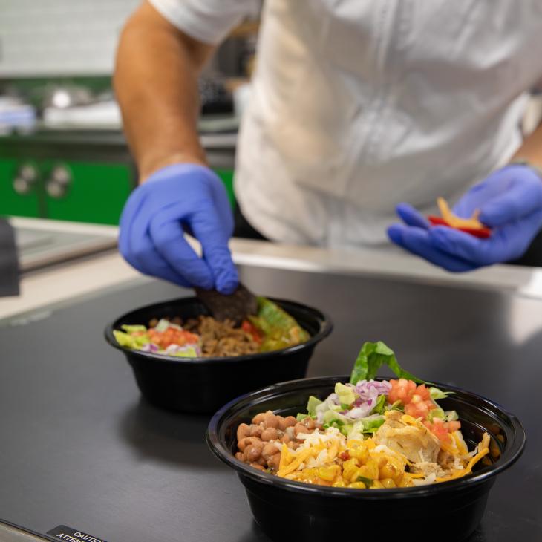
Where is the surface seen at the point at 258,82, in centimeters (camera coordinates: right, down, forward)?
(-3, -46, 193)

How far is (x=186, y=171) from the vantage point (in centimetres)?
130

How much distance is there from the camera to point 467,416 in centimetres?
76

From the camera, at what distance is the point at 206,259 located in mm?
1205

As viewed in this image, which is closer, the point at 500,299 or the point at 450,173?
the point at 500,299

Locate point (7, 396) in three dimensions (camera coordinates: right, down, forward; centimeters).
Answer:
(-34, 16, 103)

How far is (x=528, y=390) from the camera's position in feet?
3.28

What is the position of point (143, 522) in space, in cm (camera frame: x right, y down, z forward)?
(-11, 23, 72)

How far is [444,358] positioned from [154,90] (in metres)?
0.82

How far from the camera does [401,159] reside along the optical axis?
5.45ft

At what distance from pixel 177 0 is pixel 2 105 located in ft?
9.37

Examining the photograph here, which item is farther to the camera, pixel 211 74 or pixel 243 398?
pixel 211 74

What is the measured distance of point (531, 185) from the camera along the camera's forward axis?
4.51 feet

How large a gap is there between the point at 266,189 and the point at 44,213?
210 cm

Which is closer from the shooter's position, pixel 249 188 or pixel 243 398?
pixel 243 398

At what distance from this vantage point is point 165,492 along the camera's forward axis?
772 millimetres

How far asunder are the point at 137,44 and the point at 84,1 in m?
3.14

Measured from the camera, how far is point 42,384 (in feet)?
3.50

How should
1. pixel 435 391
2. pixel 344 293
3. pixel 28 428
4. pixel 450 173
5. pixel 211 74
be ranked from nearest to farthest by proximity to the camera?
1. pixel 435 391
2. pixel 28 428
3. pixel 344 293
4. pixel 450 173
5. pixel 211 74

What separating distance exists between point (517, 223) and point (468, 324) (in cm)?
24

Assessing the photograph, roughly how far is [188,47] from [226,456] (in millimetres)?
1293

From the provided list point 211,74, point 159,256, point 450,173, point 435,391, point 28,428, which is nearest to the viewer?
point 435,391

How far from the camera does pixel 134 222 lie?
4.12 ft
